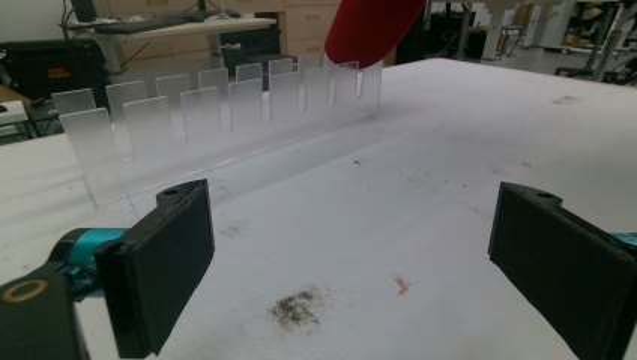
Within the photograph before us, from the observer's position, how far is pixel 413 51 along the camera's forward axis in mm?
1520

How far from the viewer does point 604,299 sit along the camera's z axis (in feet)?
0.201

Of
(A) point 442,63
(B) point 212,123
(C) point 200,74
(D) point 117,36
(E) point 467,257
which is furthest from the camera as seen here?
(D) point 117,36

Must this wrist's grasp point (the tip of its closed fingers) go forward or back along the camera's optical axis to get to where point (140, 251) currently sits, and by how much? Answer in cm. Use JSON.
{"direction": "back", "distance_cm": 5.0}

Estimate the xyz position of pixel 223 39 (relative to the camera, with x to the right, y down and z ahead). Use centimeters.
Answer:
(-60.8, -89.3, 206.3)

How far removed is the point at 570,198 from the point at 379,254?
0.160 m

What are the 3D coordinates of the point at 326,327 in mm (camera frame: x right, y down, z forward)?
(4, 68, 150)

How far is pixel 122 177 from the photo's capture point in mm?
241

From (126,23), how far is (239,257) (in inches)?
62.50

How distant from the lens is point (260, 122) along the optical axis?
0.975 feet

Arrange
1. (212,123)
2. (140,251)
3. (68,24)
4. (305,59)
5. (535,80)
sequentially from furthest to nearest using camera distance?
(68,24) → (535,80) → (305,59) → (212,123) → (140,251)

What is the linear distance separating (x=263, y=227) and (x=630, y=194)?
27.2 cm

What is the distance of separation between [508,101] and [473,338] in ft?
1.284

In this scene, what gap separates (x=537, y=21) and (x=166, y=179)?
3498 millimetres

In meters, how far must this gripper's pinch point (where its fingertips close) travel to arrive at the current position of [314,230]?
0.102

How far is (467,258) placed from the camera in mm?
187

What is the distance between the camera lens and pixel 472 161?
11.43 inches

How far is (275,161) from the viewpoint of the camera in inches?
11.59

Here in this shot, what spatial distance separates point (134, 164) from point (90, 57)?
7.773 feet

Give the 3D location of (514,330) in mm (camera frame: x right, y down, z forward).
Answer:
(89, 69, 147)

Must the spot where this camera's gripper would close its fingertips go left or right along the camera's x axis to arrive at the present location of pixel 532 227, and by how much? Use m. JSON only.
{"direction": "right", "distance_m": 0.044}

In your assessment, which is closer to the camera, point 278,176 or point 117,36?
point 278,176

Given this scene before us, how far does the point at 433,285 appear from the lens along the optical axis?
17.1 centimetres

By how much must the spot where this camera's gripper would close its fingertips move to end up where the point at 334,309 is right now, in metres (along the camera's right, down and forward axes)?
(-0.002, 0.056, 0.045)

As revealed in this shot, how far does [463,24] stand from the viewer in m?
3.322

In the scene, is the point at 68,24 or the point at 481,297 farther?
the point at 68,24

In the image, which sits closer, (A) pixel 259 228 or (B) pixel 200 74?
(A) pixel 259 228
